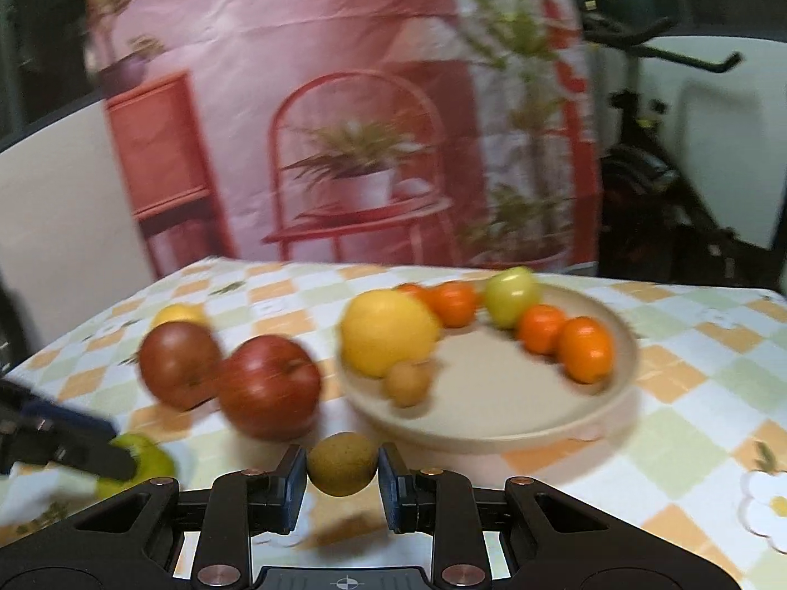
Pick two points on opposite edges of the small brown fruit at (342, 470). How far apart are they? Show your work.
Physical size: about 2.2 cm
Edges: (342, 432), (342, 497)
Apparent size = 497 - 432 = 65 px
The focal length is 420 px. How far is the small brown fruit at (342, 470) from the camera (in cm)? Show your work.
Depth = focal length * physical size / apparent size = 420 * 2.2 / 65 = 14.2 cm
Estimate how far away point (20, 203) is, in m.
0.975
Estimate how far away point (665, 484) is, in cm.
14.8
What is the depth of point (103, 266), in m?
1.150
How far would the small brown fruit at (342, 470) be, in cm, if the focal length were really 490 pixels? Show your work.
Depth = focal length * physical size / apparent size = 490 * 2.2 / 65 = 16.6 cm
